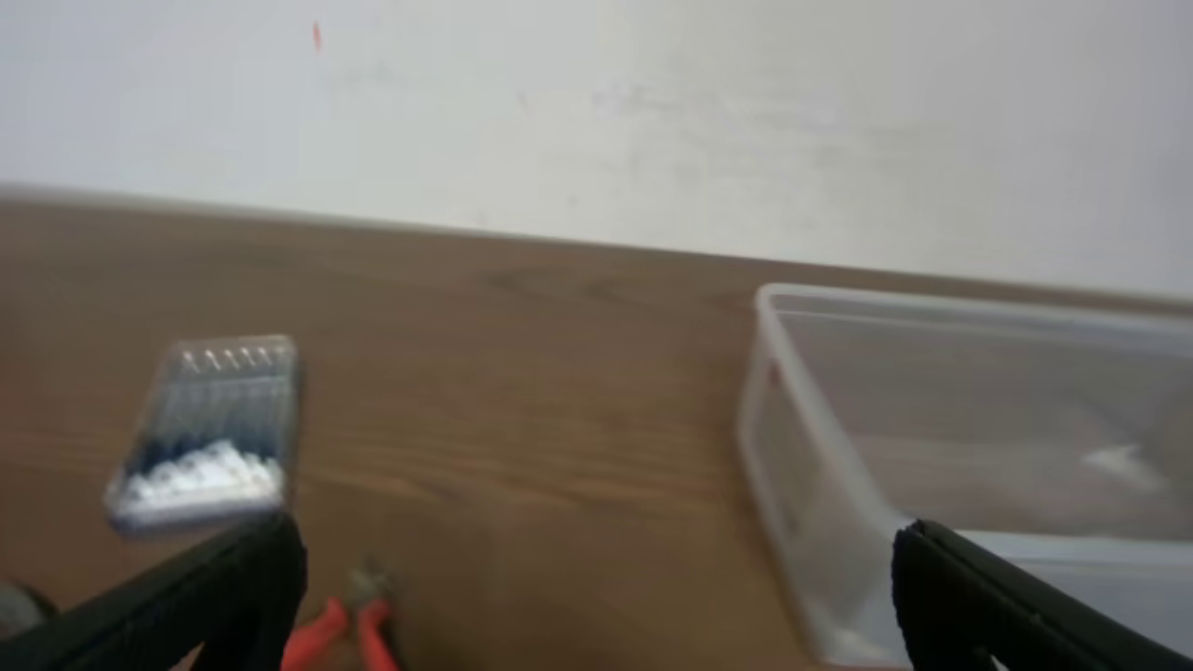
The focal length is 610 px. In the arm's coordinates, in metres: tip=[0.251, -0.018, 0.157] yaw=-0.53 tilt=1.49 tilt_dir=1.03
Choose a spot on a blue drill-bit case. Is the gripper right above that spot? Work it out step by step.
Blue drill-bit case: at (200, 474)
Spot straight below the gripper: below the image
Offset right in the image: about -0.181 m
Offset up in the image: about 0.159 m
Image right, in the arm's axes = (cos(yaw), sin(yaw)) = (cos(-0.53), sin(-0.53)) = (0.863, -0.506)
Image up, in the arm's axes = (-sin(yaw), cos(yaw)) = (0.506, 0.863)
Move = offset right * image right + offset up * image up = -0.181 * (0.863, -0.506) + 0.159 * (0.506, 0.863) = (-0.076, 0.229) m
New position = tip + move = (0.251, -0.018) + (-0.076, 0.229) = (0.175, 0.211) m
Length of the move = sqrt((-0.076)^2 + 0.229^2) = 0.241 m
Lined up (within 0.02 m)? 0.241 >= 0.02, so no
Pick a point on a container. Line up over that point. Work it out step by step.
Container: at (979, 416)
Spot straight below the gripper: below the image
Offset right in the image: about 0.272 m
Offset up in the image: about 0.251 m
Image right, in the arm's axes = (cos(yaw), sin(yaw)) = (cos(-0.53), sin(-0.53)) = (0.863, -0.506)
Image up, in the arm's axes = (-sin(yaw), cos(yaw)) = (0.506, 0.863)
Move = offset right * image right + offset up * image up = 0.272 * (0.863, -0.506) + 0.251 * (0.506, 0.863) = (0.362, 0.079) m
New position = tip + move = (0.251, -0.018) + (0.362, 0.079) = (0.613, 0.061) m
Length of the move = sqrt(0.362^2 + 0.079^2) = 0.371 m
Already lined up (within 0.02 m)? 0.371 >= 0.02, so no
